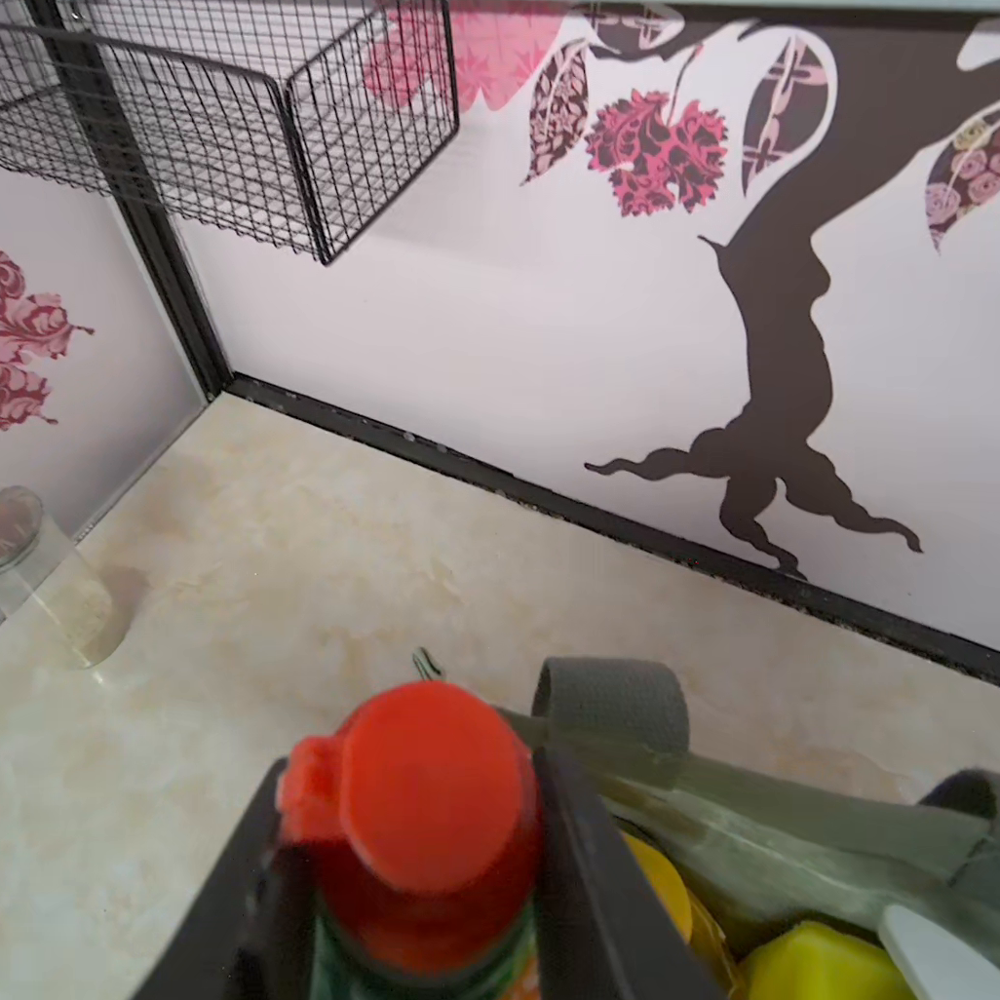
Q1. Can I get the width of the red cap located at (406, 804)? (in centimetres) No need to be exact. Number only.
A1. 3

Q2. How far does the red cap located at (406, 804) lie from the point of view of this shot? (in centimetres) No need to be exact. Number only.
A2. 7

